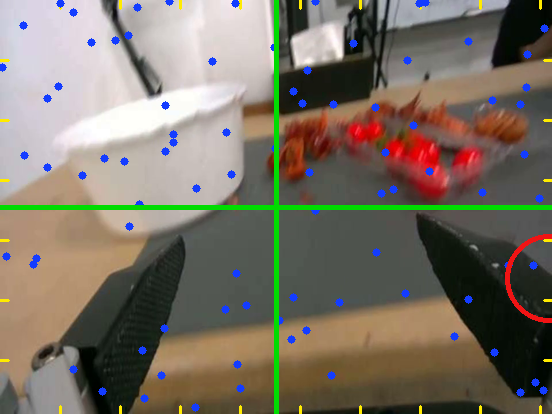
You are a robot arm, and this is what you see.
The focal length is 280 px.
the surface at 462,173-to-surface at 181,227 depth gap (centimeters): 6
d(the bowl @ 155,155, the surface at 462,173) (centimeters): 29
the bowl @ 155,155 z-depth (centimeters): 26
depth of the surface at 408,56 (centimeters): 263
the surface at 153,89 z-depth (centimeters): 60
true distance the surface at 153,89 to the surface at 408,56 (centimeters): 270
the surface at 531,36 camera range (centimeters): 160
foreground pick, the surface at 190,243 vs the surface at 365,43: surface at 190,243
